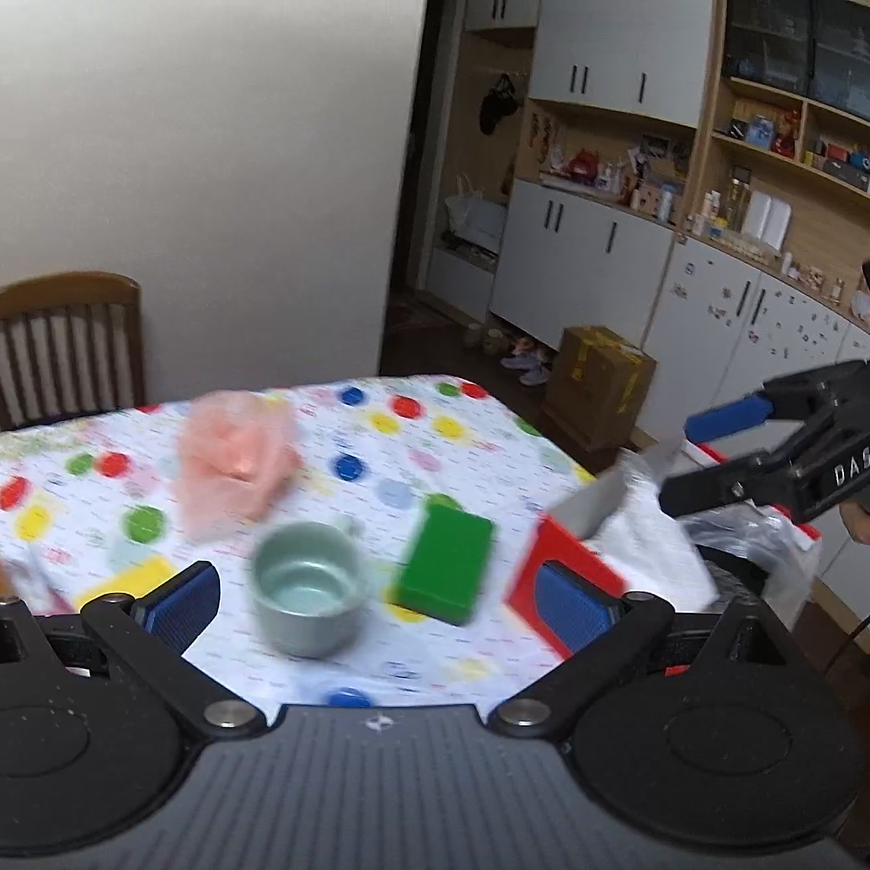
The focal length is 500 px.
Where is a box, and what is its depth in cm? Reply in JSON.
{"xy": [600, 382], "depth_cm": 185.8}
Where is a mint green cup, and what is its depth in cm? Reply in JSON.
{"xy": [310, 587], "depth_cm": 38.7}
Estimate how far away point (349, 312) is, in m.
1.425
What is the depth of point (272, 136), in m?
1.021
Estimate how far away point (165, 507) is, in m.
0.458
